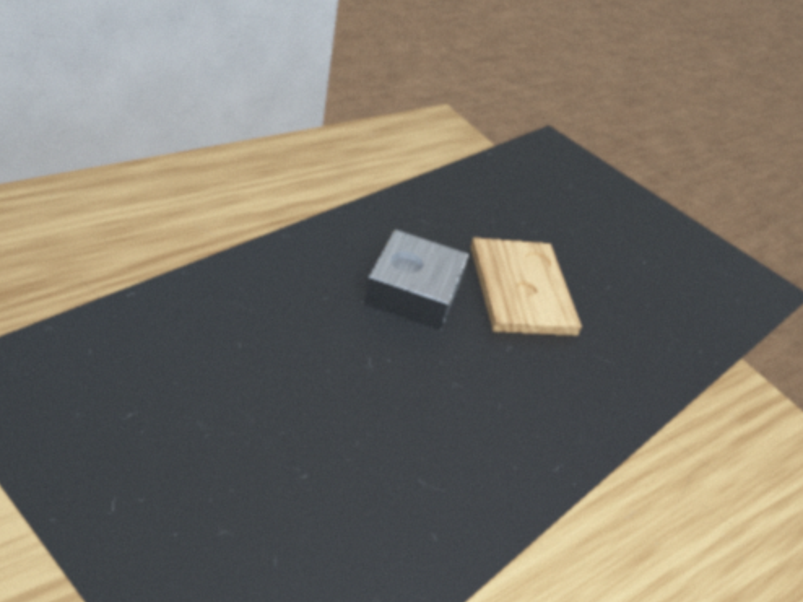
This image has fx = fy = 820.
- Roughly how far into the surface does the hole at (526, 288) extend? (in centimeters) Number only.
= 0.5
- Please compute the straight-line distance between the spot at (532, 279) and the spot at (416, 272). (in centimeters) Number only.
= 11.6
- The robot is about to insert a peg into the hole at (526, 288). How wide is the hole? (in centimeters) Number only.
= 1.9
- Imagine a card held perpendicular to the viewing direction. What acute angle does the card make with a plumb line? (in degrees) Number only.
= 41
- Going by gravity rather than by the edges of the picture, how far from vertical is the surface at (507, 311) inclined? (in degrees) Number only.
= 90
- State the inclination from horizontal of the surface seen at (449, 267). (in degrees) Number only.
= 0
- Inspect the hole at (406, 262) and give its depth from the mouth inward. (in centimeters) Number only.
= 0.7
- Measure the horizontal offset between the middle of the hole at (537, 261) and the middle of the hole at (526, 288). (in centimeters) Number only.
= 4.4
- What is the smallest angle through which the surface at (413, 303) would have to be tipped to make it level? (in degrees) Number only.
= 90
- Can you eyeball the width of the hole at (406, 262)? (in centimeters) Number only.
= 2.7
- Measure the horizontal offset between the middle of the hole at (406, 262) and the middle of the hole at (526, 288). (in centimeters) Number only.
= 10.9
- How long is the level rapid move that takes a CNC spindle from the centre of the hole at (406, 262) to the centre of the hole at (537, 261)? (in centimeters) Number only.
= 13.5
